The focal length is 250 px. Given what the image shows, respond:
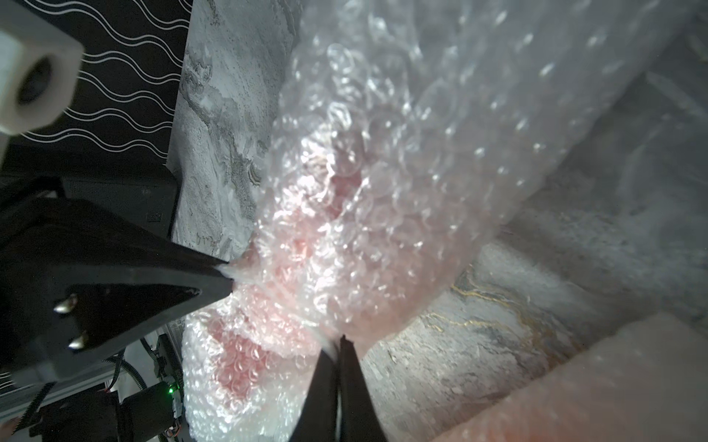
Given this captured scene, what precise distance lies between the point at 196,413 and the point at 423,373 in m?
0.145

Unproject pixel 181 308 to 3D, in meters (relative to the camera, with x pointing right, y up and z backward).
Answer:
(-0.083, -0.044, -0.127)

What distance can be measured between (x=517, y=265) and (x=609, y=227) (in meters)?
0.037

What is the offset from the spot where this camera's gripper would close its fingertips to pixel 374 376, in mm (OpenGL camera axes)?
(21, -53, -78)

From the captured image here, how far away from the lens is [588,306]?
4.28 inches

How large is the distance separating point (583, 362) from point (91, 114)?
23.60 inches

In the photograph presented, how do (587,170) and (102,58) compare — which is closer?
(587,170)

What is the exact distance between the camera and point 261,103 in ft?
0.799

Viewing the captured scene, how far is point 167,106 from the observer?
0.435 meters

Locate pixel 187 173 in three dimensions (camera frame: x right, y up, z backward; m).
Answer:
(-0.222, 0.058, -0.352)

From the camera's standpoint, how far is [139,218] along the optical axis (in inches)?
14.19

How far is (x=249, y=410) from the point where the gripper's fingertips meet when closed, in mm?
98

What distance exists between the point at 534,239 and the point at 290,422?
168mm

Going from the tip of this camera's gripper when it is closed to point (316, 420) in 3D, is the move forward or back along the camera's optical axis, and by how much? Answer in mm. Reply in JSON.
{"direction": "back", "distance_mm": 35}

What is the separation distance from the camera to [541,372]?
11.9 cm

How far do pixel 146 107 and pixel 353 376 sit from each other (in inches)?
20.83

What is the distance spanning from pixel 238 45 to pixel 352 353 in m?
0.303

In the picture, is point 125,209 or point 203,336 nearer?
point 203,336

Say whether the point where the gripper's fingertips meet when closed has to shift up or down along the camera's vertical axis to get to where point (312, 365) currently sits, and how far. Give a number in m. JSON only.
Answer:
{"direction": "down", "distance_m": 0.024}

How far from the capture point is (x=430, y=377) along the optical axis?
150 millimetres

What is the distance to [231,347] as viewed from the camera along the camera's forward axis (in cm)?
15.1

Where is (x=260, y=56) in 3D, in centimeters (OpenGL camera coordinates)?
(-8.2, 14.7, -24.3)

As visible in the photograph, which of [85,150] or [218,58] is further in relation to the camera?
[85,150]

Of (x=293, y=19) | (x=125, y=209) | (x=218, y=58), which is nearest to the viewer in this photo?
(x=293, y=19)

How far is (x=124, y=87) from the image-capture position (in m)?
0.389

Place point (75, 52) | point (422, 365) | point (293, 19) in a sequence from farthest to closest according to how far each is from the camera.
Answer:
point (293, 19) → point (422, 365) → point (75, 52)

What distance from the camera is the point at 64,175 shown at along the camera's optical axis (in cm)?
28.3
